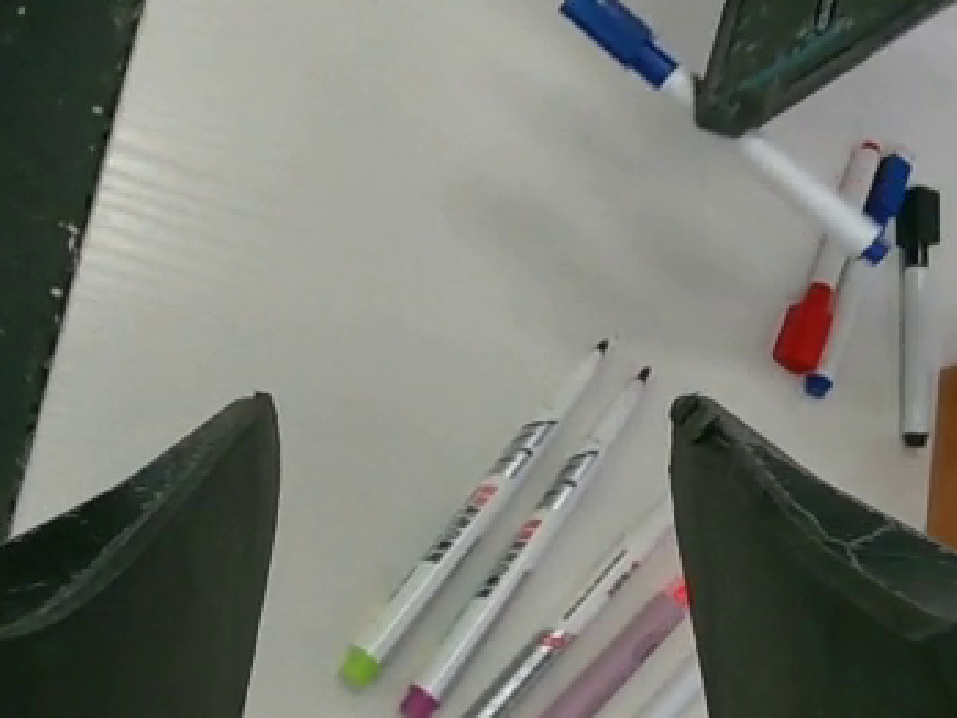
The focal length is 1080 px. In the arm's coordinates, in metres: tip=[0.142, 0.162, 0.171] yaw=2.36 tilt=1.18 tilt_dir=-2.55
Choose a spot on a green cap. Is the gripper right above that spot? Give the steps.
Green cap: at (361, 667)
Spot straight below the gripper: (216, 488)
Error right in the picture ≈ 0.041 m
Error up in the picture ≈ -0.048 m
Picture right, in the arm's axes = (cos(yaw), sin(yaw)) = (cos(2.36), sin(2.36)) = (-0.710, 0.704)
Picture up, in the arm's axes = (-sin(yaw), cos(yaw)) = (-0.704, -0.710)
Move = error right × picture right + error up × picture up = 0.041 × (-0.710, 0.704) + (-0.048) × (-0.704, -0.710) = (0.005, 0.063) m
New position = tip + move = (0.142, 0.162) + (0.005, 0.063) = (0.147, 0.225) m
Length of the move = √(0.005² + 0.063²) = 0.063 m
Lined up (within 0.02 m)? 0.063 ≥ 0.02, so no
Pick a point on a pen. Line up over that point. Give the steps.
Pen: at (496, 493)
Spot straight below the gripper: (216, 488)
Error right in the picture ≈ 0.082 m
Error up in the picture ≈ 0.000 m
Picture right, in the arm's axes = (cos(yaw), sin(yaw)) = (cos(2.36), sin(2.36)) = (-0.710, 0.704)
Picture up, in the arm's axes = (-sin(yaw), cos(yaw)) = (-0.704, -0.710)
Move = error right × picture right + error up × picture up = 0.082 × (-0.710, 0.704) + 0.000 × (-0.704, -0.710) = (-0.058, 0.058) m
New position = tip + move = (0.142, 0.162) + (-0.058, 0.058) = (0.084, 0.220) m
Length of the move = √((-0.058)² + 0.058²) = 0.082 m
Lined up before moving (within 0.02 m)? 0.082 ≥ 0.02, so no
